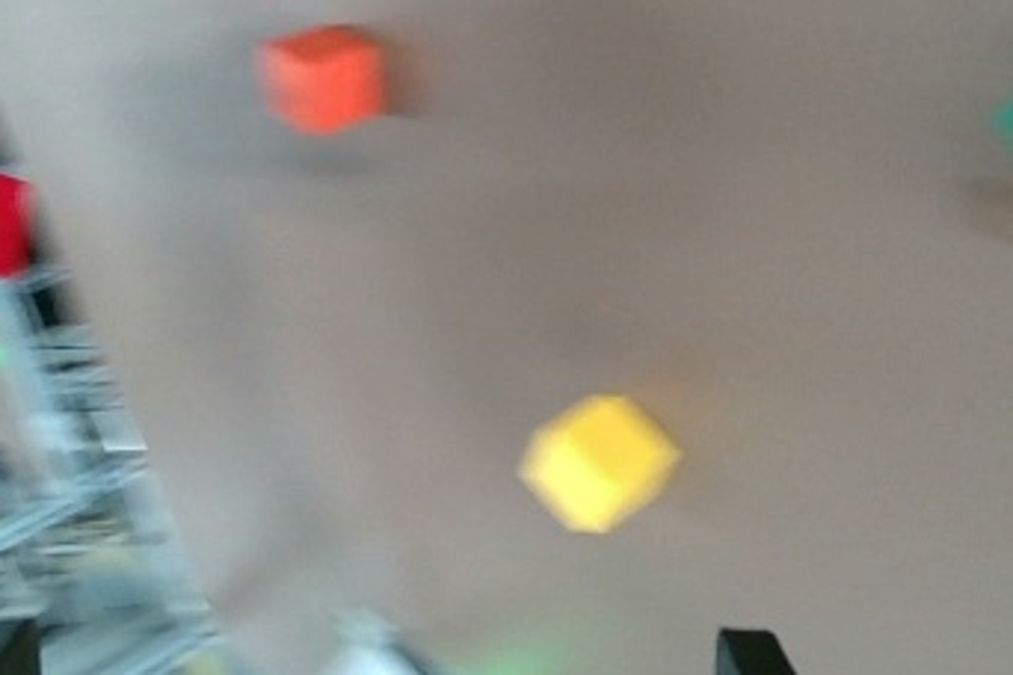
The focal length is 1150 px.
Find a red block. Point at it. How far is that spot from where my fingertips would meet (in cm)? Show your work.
Where the fingertips would meet: pixel (388, 653), depth ≈ 16.4 cm
Red block: pixel (321, 69), depth ≈ 71.3 cm
Forward = object depth - fingertip depth = 71.3 - 16.4 = 54.9 cm
Right of the fingertips ≈ -7.8 cm
Down from the fingertips ≈ -16.3 cm
Straight-line distance = sqrt(forward^2 + right^2 + down^2) = sqrt(54.9^2 + (-7.8)^2 + (-16.3)^2) = 57.8 cm
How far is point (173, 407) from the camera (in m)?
1.38
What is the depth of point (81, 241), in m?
1.43
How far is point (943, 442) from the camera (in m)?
0.49
